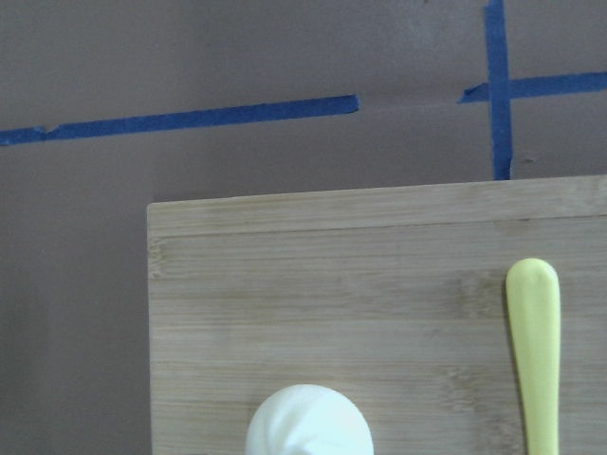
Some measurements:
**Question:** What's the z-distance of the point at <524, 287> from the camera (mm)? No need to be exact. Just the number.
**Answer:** 196

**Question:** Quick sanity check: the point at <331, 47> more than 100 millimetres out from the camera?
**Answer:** yes

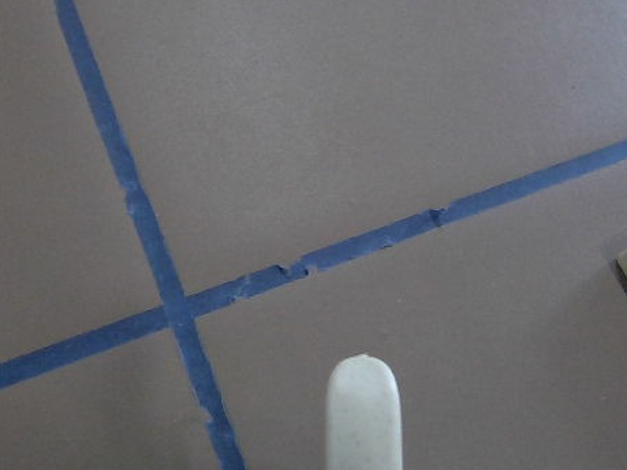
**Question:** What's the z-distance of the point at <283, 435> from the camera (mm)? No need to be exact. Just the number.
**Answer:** 258

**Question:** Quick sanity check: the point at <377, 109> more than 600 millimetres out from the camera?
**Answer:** no

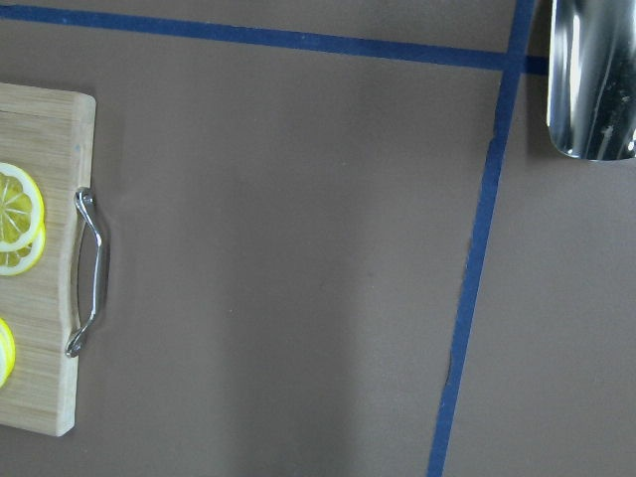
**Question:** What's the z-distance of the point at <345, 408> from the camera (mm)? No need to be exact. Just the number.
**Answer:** 308

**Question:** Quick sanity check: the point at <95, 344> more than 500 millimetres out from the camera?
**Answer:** no

